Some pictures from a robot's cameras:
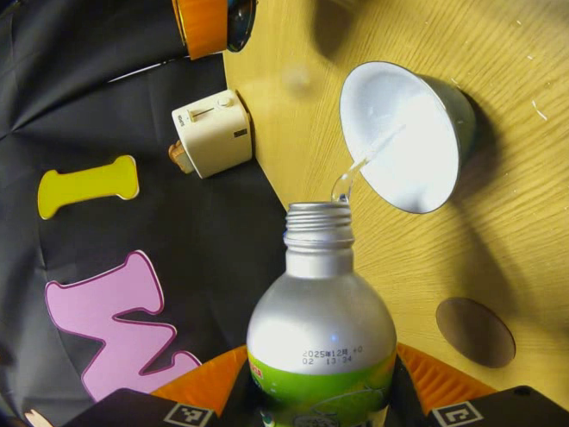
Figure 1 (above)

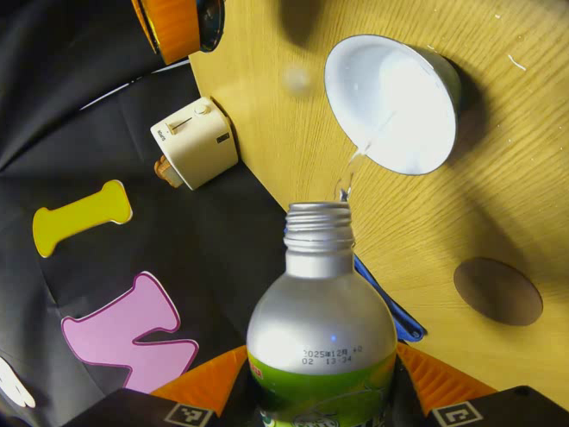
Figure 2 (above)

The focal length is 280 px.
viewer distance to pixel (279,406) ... 8 cm.
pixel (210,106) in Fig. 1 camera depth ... 56 cm.
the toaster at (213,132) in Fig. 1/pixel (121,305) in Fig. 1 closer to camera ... Pixel (121,305) in Fig. 1.
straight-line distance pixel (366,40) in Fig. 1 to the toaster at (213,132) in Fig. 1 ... 44 cm.
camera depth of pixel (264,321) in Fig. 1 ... 9 cm.
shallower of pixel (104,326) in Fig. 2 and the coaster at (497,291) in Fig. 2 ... The coaster at (497,291) in Fig. 2.
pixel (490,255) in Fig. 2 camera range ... 17 cm.
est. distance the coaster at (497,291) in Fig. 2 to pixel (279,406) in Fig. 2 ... 22 cm.
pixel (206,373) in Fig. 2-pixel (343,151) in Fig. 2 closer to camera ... Pixel (206,373) in Fig. 2.
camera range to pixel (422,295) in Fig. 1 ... 26 cm.
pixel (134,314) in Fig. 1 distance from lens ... 45 cm.
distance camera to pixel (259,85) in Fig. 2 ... 32 cm.
